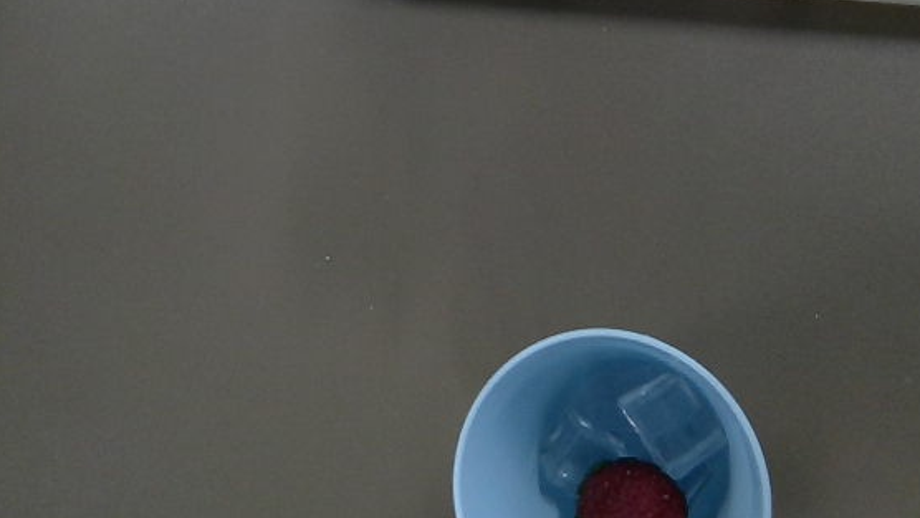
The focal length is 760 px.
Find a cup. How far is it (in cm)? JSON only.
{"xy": [545, 393], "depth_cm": 22.2}
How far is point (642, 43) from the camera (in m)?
0.287
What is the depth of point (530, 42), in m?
0.299
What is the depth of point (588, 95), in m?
0.289
